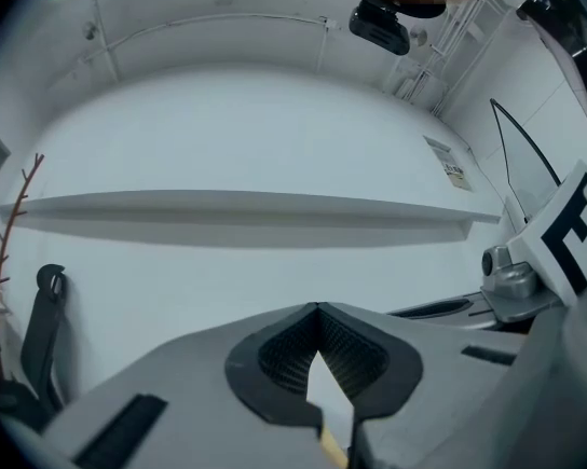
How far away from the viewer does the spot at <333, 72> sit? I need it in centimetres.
122.7

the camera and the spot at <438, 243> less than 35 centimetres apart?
No

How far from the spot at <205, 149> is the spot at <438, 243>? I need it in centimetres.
134.6

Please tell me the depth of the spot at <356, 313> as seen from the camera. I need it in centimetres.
8.6

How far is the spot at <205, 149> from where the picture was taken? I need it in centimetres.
60.1

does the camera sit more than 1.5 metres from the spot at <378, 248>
No

